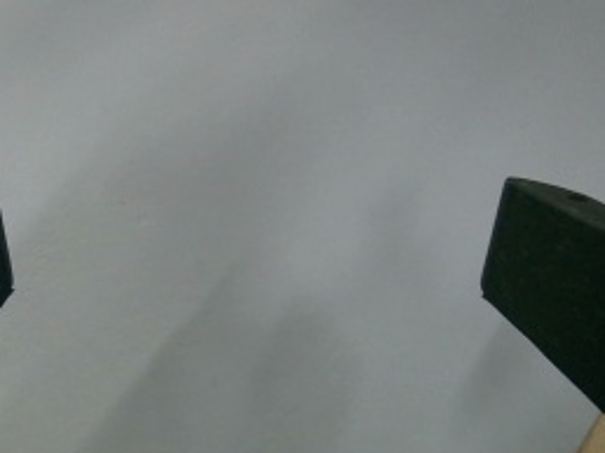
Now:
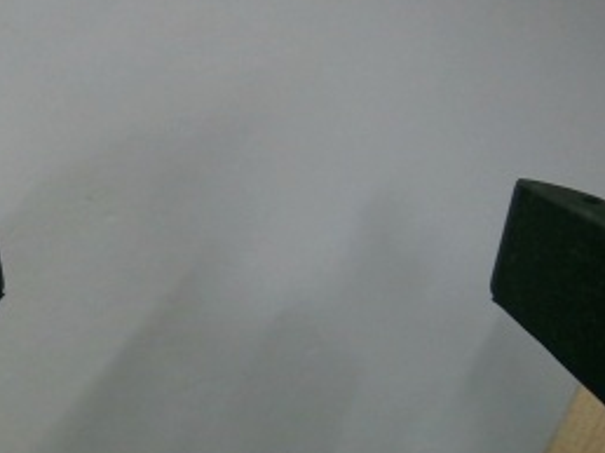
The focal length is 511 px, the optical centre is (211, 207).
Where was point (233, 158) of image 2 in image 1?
[261, 162]
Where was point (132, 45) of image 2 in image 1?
[164, 53]
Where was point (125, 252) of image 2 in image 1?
[157, 254]
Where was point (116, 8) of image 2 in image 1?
[149, 16]
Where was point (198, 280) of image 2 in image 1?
[226, 282]
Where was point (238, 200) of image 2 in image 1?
[266, 204]
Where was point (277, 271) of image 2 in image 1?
[304, 273]
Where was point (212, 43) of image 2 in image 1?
[242, 48]
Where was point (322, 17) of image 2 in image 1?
[352, 19]
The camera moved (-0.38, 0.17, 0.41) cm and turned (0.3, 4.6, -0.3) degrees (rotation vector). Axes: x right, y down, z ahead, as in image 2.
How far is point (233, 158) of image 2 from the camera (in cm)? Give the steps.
In image 1: (261, 162)
Lens distortion: small
Corrected for the turn = (261, 162) rotated by (-0.3, -4.6, 0.3) degrees = (220, 165)
Disparity in x = 220 - 233 = -13 px
Pixels from centre = 220 - 211 = 9 px
Depth = (focal length · move right - pixels from centre · move ahead) / disparity = (511 · (-0.38) - 9 · 0.41) / (-13) = (-194.18 - 3.69) / (-13) = -197.87 / (-13) = 15.2 cm
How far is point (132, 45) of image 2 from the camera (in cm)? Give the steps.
In image 1: (164, 53)
Lens distortion: small
Corrected for the turn = (164, 53) rotated by (-0.3, -4.6, 0.3) degrees = (123, 54)
Disparity in x = 123 - 132 = -9 px, too small to triangulate
Estimated depth ≈ 18.9 cm
